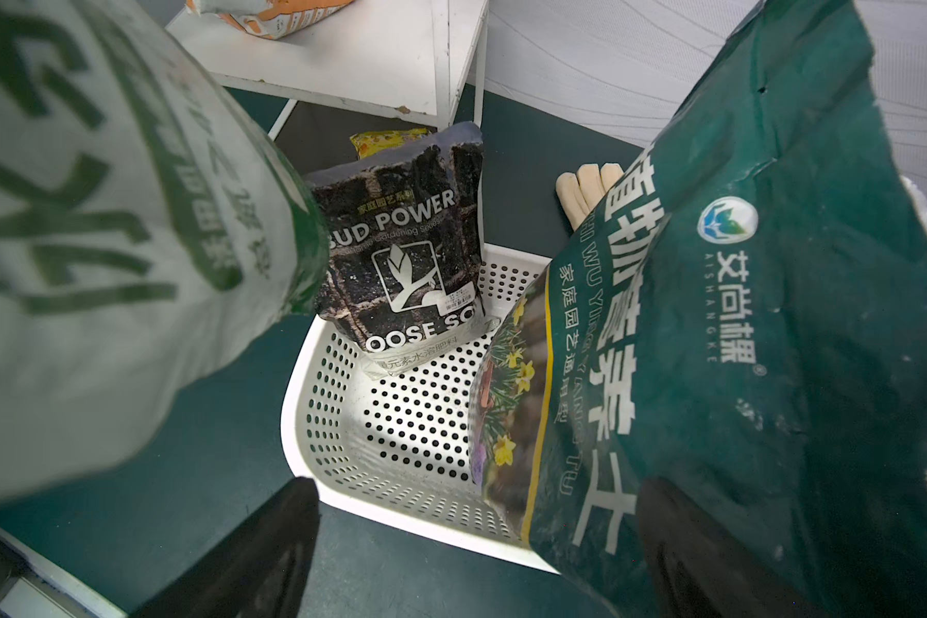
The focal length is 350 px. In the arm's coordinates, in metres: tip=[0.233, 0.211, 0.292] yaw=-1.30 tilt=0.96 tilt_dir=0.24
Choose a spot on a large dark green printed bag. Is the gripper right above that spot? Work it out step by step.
Large dark green printed bag: at (735, 357)
Spot straight below the gripper: (459, 501)
Error right in the image ~ 0.082 m
Error up in the image ~ 0.037 m
Image right, in the arm's axes = (cos(yaw), sin(yaw)) = (cos(-1.30), sin(-1.30)) = (0.267, -0.964)
Image up, in the arm's axes = (-sin(yaw), cos(yaw)) = (0.964, 0.267)
Move = error right * image right + error up * image up = 0.082 * (0.267, -0.964) + 0.037 * (0.964, 0.267) = (0.058, -0.069) m
Target = tip + move = (0.233, 0.211) + (0.058, -0.069) = (0.291, 0.142) m
Length of the move = sqrt(0.058**2 + (-0.069)**2) = 0.090 m
Lined up (within 0.02 m)? 0.090 >= 0.02, so no
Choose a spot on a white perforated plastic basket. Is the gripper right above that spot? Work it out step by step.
White perforated plastic basket: at (377, 439)
Spot straight below the gripper: (459, 501)
Error right in the image ~ -0.087 m
Error up in the image ~ 0.052 m
Image right, in the arm's axes = (cos(yaw), sin(yaw)) = (cos(-1.30), sin(-1.30)) = (0.267, -0.964)
Image up, in the arm's axes = (-sin(yaw), cos(yaw)) = (0.964, 0.267)
Move = error right * image right + error up * image up = -0.087 * (0.267, -0.964) + 0.052 * (0.964, 0.267) = (0.027, 0.098) m
Target = tip + move = (0.233, 0.211) + (0.027, 0.098) = (0.260, 0.309) m
Length of the move = sqrt(0.027**2 + 0.098**2) = 0.102 m
Lined up (within 0.02 m)? 0.102 >= 0.02, so no
